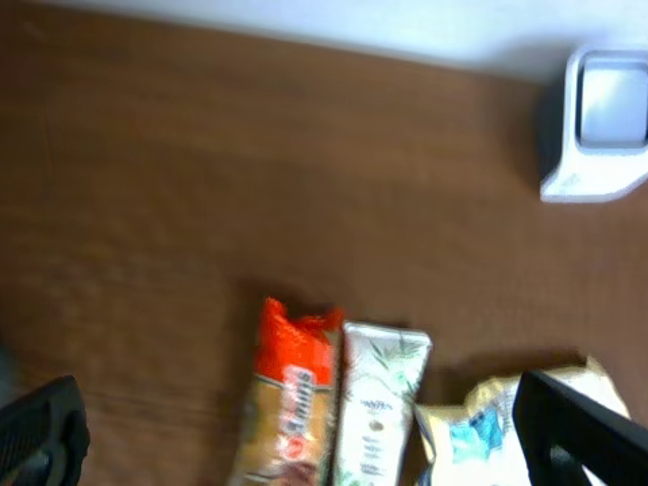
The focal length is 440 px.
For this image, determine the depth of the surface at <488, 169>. 46.9 cm
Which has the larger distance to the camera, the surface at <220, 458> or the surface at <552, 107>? the surface at <552, 107>
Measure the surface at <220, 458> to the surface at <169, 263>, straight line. 18.3 cm
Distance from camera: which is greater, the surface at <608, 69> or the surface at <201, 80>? the surface at <201, 80>
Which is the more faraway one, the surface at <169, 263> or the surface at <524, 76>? the surface at <524, 76>
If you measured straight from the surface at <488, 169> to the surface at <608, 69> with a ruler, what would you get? 13.2 cm
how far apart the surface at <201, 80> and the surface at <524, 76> 36.0 cm
